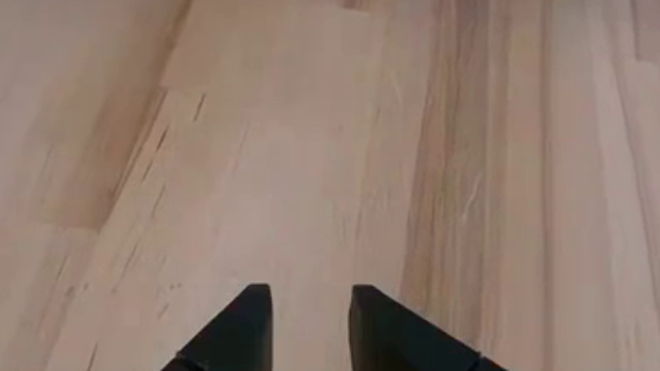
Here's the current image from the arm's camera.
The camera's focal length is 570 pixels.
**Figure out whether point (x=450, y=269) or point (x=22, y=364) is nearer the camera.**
Point (x=22, y=364)

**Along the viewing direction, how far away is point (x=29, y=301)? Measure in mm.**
186 mm

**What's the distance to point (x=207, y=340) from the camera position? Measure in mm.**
77 mm

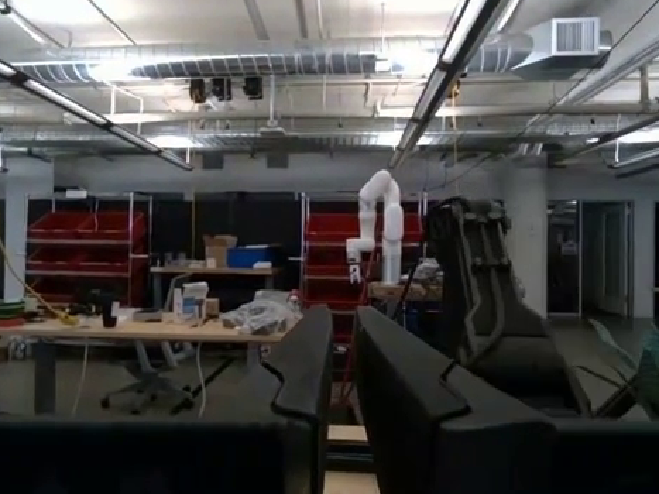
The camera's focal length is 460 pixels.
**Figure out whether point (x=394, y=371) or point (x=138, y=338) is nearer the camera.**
Point (x=394, y=371)

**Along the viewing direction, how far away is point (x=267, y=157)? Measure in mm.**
5104 mm

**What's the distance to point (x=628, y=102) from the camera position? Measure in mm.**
4296 mm

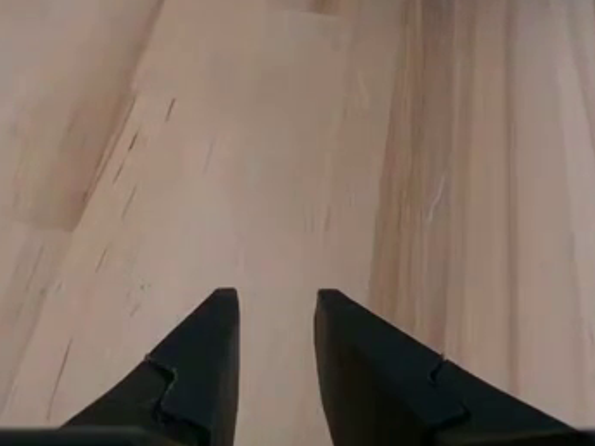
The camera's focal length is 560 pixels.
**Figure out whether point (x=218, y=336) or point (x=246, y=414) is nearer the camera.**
Point (x=218, y=336)

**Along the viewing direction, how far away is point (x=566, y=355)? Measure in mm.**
200 mm

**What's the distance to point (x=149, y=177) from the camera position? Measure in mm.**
217 mm

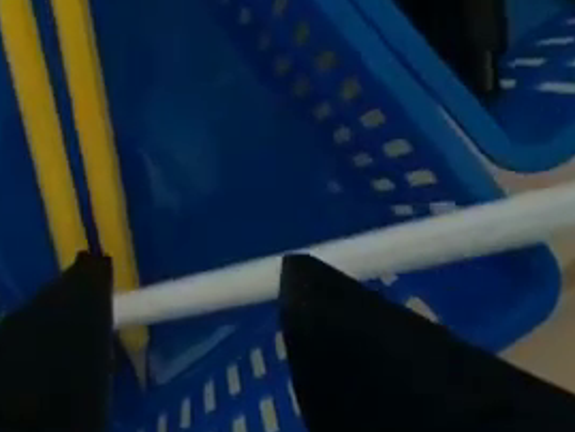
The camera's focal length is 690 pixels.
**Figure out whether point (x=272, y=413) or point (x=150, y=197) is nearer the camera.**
Point (x=272, y=413)

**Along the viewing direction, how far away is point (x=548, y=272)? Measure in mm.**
120 mm

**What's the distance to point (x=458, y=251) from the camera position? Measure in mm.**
120 mm

